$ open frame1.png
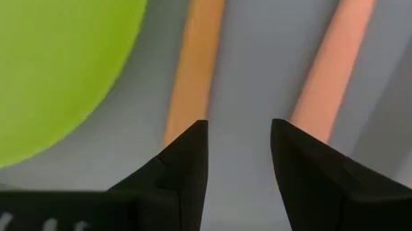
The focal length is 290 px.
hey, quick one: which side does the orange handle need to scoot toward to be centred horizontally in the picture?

left

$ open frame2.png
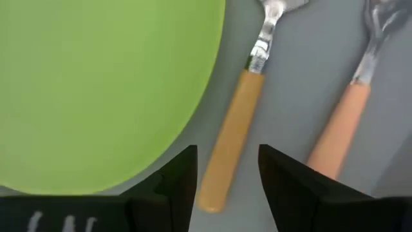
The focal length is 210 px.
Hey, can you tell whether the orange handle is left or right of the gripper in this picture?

right

